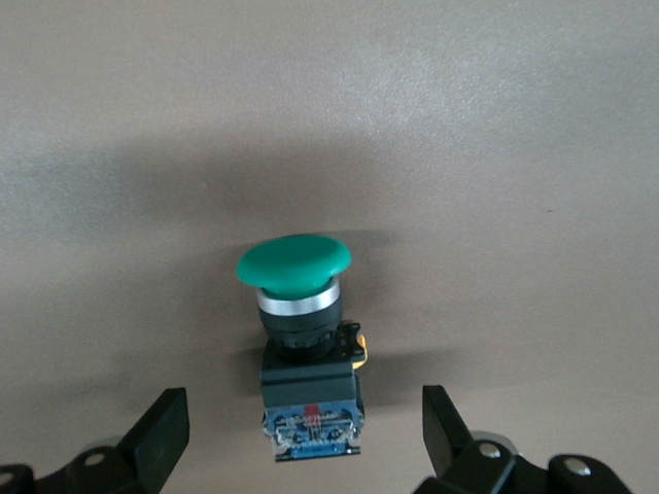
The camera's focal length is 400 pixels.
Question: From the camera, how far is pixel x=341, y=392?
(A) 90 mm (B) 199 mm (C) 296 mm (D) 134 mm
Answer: D

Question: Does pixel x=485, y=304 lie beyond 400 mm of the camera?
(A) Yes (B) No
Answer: B

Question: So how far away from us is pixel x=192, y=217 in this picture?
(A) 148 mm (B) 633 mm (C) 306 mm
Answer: A

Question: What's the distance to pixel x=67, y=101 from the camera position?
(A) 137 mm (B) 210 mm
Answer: A

